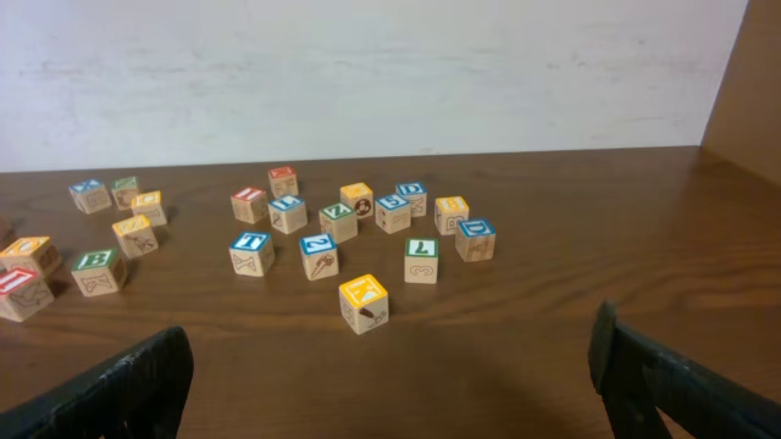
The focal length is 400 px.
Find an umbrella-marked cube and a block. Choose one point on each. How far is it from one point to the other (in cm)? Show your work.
Umbrella-marked cube: at (26, 294), depth ≈ 32.9 cm
Block: at (361, 293), depth ≈ 30.8 cm
Gap in the image plane ≈ 28.3 cm
Depth gap = 32.9 - 30.8 = 2.1 cm
Straight-line distance = √(gap in the image plane² + depth gap²) = √(28.3² + 2.1²) = 28.4 cm
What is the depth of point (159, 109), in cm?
56.1
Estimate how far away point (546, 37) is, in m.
0.554
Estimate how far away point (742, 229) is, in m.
0.431
